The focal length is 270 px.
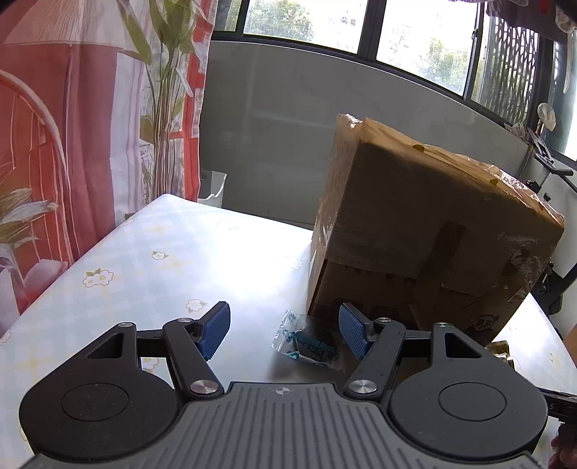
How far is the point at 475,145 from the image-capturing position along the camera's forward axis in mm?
1323

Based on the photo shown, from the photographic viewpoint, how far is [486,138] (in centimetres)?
128.8

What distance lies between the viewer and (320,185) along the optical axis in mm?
1509

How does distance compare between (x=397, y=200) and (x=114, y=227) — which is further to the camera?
(x=114, y=227)

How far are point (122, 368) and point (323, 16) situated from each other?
5.541 feet

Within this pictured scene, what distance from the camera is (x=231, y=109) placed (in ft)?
4.181

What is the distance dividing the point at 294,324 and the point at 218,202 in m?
0.848

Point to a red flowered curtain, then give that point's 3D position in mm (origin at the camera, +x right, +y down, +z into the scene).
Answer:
(72, 126), at (-296, -165, 267)

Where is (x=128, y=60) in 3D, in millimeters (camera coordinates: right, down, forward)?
(-263, -312, 324)

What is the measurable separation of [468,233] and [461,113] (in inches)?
61.32

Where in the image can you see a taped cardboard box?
[426, 231]

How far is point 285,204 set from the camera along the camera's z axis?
1.575 meters

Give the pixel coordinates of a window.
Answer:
(360, 25)

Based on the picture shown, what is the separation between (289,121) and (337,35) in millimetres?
616

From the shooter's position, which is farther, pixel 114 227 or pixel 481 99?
pixel 481 99

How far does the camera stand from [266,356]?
0.858 ft

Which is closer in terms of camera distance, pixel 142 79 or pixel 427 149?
pixel 427 149

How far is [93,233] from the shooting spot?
1.280ft

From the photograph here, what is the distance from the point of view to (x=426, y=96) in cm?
119.9

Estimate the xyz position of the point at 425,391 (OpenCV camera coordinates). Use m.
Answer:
(0.036, 0.037, 0.053)
